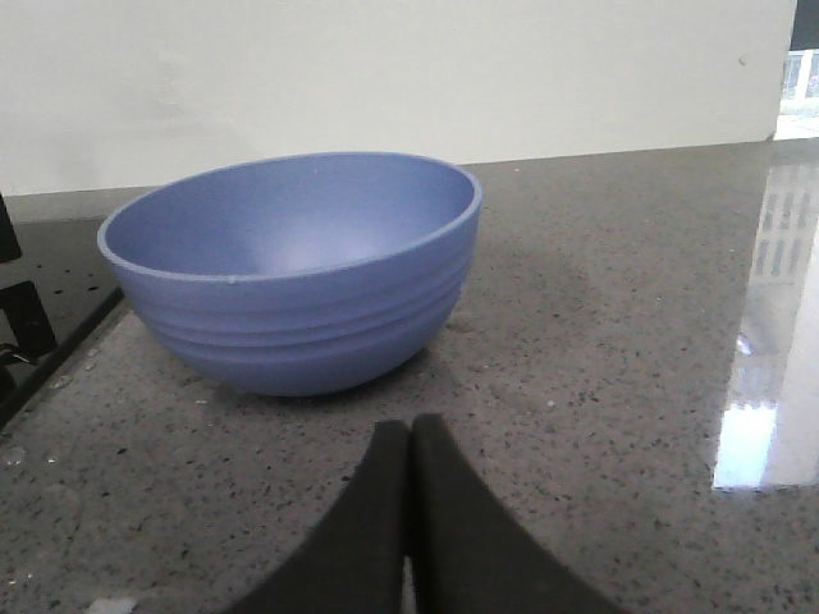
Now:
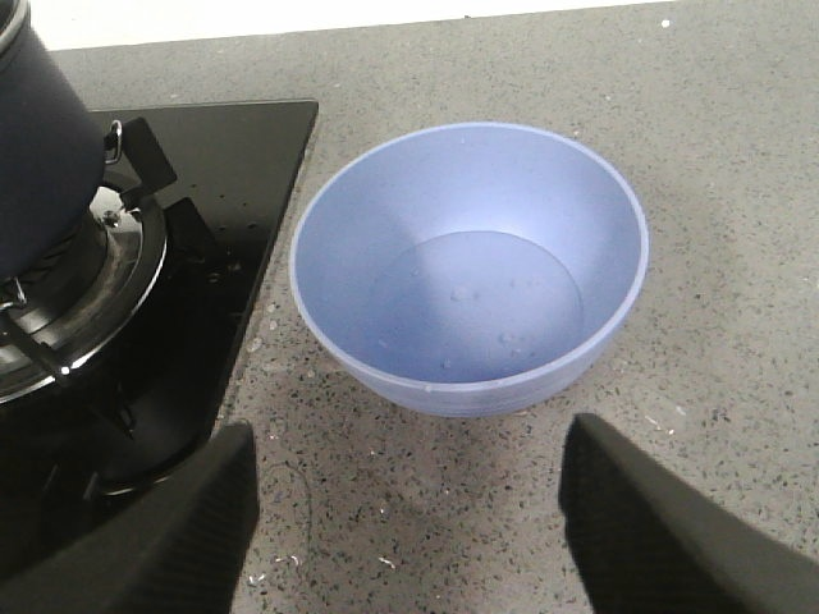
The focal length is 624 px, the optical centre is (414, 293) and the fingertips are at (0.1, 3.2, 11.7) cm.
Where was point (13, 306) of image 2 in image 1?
out of view
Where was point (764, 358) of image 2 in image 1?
[627, 352]
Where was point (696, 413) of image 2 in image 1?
[562, 397]
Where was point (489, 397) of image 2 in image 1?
[305, 295]
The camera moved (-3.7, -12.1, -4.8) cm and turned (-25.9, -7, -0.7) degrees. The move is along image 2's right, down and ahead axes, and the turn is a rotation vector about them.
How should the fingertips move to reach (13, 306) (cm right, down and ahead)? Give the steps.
Match in image 1: out of view, so can't triangulate
Depth by eye ≈ 29.6 cm
Right of the camera ≈ -18.8 cm
Down from the camera ≈ 0.6 cm
From the fingertips = (right, down, depth) − fingertips = (-18.8, 0.6, 29.6) − (0.1, 3.2, 11.7) = (-18.9, -2.6, 17.9) cm
Would closing now pinch that exact spot? no
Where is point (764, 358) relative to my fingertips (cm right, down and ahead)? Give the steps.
Match in image 1: (627, 352)
Lens distortion: small
Corrected for the turn = (627, 352) rotated by (25.9, 7, 0.7) degrees = (735, 58)
Shift in y = 58 − 358 = -300 px
Pixels from centre = 58 − 293 = -235 px
Depth = (focal length × move down − pixels from centre × move ahead) ÷ shift = (624 × (-12.1) − (-235) × (-4.8)) ÷ (-300) = (-7550.4 − 1128) ÷ (-300) = -8678.4 ÷ (-300) = 28.9 cm
Right of the camera ≈ 16.0 cm
Down from the camera ≈ 3.0 cm
From the fingertips = (right, down, depth) − fingertips = (16.0, 3.0, 28.9) − (0.1, 3.2, 11.7) = (15.9, -0.2, 17.2) cm
Would closing now pinch that exact spot? no
